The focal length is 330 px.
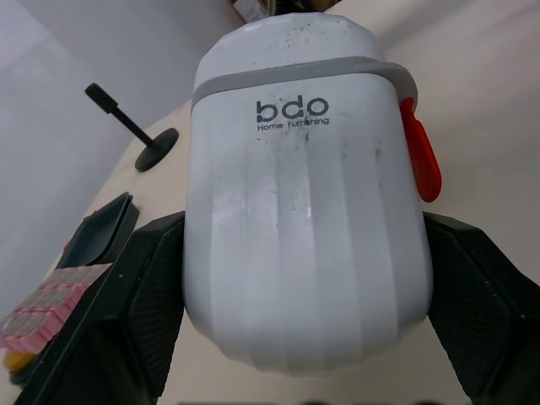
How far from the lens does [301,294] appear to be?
0.225ft

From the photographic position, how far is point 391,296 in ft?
0.223

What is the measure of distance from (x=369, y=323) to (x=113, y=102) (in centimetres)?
60.0

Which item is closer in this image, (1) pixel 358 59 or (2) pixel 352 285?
(2) pixel 352 285

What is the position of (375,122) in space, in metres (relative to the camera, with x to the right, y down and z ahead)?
(0.026, -0.020, 0.083)

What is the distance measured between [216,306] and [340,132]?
5.0 cm

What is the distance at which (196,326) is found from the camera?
7.8 centimetres

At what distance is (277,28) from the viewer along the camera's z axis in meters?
0.103

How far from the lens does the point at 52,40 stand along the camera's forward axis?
2.494ft

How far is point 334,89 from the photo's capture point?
0.087 meters

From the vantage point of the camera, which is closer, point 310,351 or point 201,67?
point 310,351

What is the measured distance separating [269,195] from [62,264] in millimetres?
451

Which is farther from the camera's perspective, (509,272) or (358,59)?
(358,59)

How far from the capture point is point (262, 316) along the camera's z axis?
6.9 centimetres

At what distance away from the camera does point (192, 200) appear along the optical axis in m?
0.085

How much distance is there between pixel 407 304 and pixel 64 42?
97.0 cm

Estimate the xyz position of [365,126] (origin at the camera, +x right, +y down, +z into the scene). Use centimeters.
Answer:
(2.3, -1.9, 8.2)

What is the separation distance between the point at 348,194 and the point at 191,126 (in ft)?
0.169

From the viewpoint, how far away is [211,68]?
10.1 centimetres

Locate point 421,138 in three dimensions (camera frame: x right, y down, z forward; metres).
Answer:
(0.046, -0.019, 0.101)
